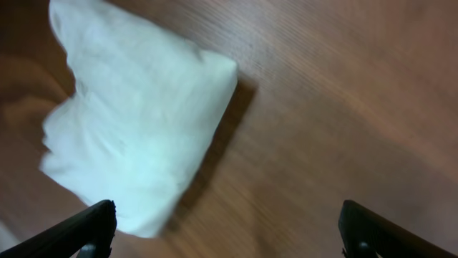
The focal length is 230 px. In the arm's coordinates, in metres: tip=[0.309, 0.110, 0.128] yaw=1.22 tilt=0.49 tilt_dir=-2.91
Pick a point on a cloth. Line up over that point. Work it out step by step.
Cloth: pixel (136, 122)
Spot straight below the gripper: (268, 157)
Error right in the image ≈ -0.100 m
Error up in the image ≈ 0.034 m
Image right, in the arm's axes = (cos(yaw), sin(yaw)) = (cos(1.22), sin(1.22)) = (0.344, 0.939)
Image up, in the arm's axes = (-sin(yaw), cos(yaw)) = (-0.939, 0.344)
Move = error right × image right + error up × image up = -0.100 × (0.344, 0.939) + 0.034 × (-0.939, 0.344) = (-0.066, -0.082) m
Target = tip + move = (0.309, 0.110) + (-0.066, -0.082) = (0.243, 0.028) m
Length of the move = √((-0.066)² + (-0.082)²) = 0.105 m
Lined up to begin with (within 0.02 m)? 0.105 ≥ 0.02, so no
